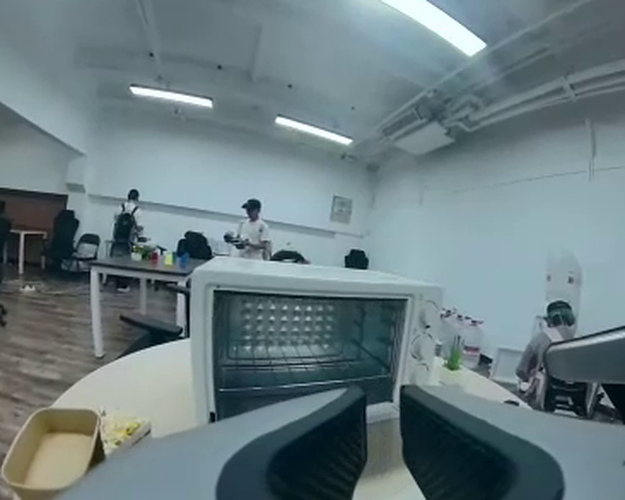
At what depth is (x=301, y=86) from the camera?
3.573 metres

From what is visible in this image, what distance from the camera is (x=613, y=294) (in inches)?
44.92

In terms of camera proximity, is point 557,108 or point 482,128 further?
point 482,128

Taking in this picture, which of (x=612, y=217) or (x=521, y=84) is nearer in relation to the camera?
(x=612, y=217)

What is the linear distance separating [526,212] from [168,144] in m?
5.463

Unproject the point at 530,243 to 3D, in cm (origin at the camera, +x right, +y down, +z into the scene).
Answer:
(214.4, -9.7, 199.2)

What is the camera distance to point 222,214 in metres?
4.745

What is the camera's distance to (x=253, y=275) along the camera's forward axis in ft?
1.162

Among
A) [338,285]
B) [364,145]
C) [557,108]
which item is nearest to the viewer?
[338,285]

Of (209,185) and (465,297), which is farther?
(209,185)

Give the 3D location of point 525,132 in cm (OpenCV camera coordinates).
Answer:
(232.3, -142.3, 216.7)

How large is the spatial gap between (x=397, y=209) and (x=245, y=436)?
15.733 feet

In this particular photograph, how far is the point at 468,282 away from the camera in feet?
8.845

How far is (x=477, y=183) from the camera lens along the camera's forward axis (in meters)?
2.805

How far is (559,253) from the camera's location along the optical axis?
5.253 feet

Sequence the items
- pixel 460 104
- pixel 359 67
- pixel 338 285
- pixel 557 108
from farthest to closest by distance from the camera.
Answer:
pixel 359 67
pixel 460 104
pixel 557 108
pixel 338 285

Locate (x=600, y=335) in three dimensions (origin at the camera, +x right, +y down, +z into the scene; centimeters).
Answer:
(17.2, 5.3, 9.1)

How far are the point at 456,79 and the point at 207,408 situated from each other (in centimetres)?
354.8

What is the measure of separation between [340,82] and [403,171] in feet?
6.520

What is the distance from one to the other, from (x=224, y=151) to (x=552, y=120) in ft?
16.193

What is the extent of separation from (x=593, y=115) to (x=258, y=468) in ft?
10.573

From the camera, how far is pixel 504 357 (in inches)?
70.97

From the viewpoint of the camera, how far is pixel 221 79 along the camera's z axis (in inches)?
142.39
